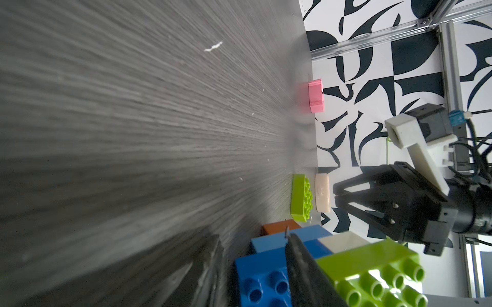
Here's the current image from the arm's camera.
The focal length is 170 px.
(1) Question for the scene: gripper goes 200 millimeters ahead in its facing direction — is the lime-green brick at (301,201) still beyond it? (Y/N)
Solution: N
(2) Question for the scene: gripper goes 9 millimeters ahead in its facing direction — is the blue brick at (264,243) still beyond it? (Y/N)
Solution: Y
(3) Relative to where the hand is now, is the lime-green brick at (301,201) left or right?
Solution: right
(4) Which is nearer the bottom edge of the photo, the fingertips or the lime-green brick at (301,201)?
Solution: the fingertips
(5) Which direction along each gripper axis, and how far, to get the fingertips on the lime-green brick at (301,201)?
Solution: right: 74 millimeters, down: 91 millimeters and forward: 128 millimeters
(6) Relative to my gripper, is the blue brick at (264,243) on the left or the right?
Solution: right
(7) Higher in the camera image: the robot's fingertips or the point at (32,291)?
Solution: the robot's fingertips
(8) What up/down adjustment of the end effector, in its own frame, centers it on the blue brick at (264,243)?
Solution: down: 31 millimeters
